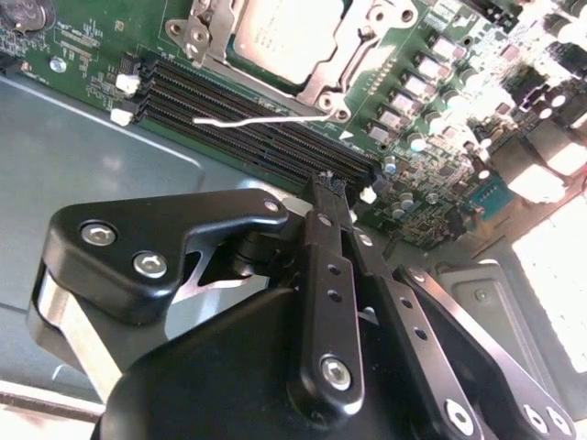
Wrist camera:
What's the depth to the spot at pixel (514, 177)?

Somewhere near 19.0 centimeters.

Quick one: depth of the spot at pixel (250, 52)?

Close to 17.2 centimeters.

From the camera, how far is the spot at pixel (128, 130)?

The spot at pixel (128, 130) sits about 20.9 centimeters away.

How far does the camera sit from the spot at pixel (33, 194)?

The spot at pixel (33, 194) sits about 15.8 centimeters away.

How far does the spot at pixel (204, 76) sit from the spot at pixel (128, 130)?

Roughly 5.8 centimeters.

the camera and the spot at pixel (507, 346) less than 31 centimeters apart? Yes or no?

yes

